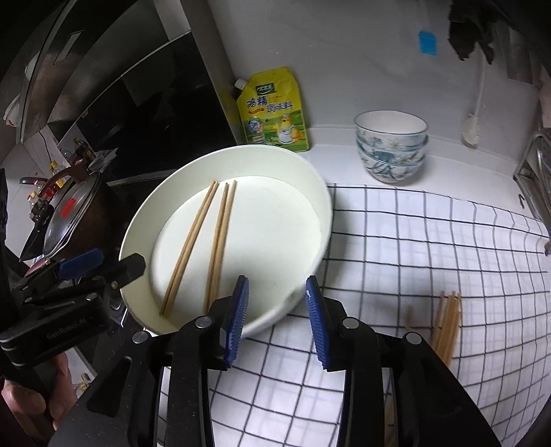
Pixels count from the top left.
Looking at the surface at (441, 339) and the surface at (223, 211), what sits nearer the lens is the surface at (441, 339).
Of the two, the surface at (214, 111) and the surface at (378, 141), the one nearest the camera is the surface at (378, 141).
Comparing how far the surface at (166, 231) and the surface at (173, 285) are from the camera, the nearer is the surface at (173, 285).
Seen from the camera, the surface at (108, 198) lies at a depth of 28.2 cm.
